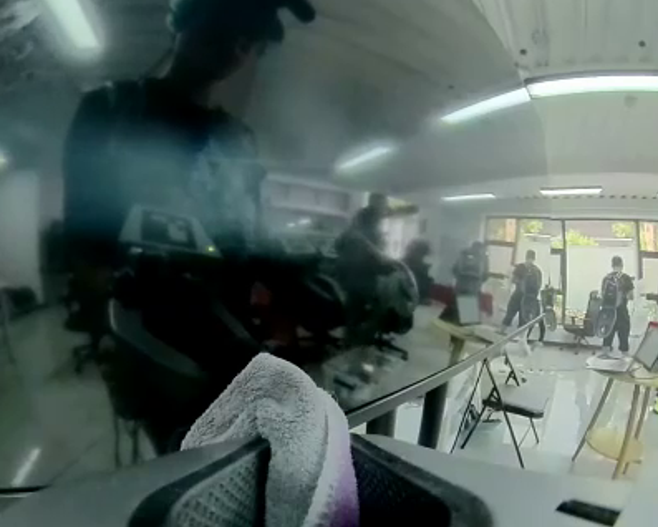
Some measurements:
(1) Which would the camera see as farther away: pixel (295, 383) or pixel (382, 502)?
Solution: pixel (295, 383)
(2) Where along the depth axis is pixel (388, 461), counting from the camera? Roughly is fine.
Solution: 0.06 m
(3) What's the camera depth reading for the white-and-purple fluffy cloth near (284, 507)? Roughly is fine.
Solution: 0.06 m
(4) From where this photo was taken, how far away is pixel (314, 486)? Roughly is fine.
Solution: 0.06 m
